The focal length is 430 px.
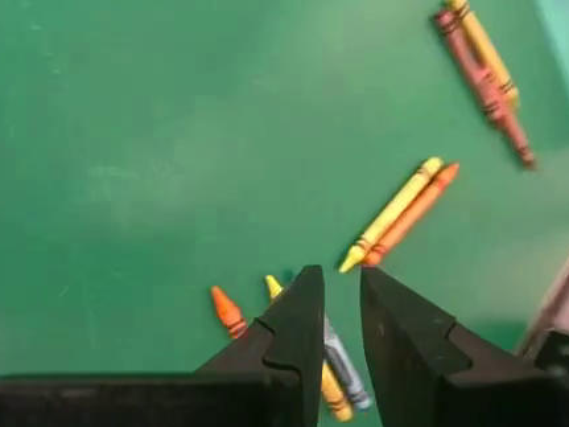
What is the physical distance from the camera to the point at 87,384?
35 millimetres

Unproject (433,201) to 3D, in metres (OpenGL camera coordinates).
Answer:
(0.092, 0.007, -0.260)

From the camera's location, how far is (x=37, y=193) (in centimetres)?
16.6

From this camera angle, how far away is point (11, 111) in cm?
16.1

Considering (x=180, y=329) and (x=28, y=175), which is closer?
(x=28, y=175)

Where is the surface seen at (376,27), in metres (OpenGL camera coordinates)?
(0.052, 0.104, -0.236)

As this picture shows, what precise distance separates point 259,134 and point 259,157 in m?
0.011

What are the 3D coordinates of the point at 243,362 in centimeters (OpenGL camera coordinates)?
(-0.6, -2.1, -6.0)

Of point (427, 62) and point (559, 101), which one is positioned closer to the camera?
point (427, 62)

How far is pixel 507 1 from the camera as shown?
286 millimetres

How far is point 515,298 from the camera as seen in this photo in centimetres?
30.5

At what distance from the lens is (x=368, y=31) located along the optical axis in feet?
0.765

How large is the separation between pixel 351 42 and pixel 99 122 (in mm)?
135

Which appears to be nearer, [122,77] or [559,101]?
[122,77]

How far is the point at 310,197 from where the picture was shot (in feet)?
0.724

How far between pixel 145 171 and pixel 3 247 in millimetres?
59

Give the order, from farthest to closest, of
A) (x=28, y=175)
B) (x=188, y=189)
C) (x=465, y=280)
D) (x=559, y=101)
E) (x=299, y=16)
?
(x=559, y=101) → (x=465, y=280) → (x=299, y=16) → (x=188, y=189) → (x=28, y=175)

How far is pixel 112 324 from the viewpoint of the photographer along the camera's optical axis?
0.180m

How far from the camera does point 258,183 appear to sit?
8.15 inches

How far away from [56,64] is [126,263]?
0.270ft

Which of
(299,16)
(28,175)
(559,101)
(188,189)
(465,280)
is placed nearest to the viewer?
(28,175)

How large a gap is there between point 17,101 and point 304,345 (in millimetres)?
153

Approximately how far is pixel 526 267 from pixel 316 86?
0.213m
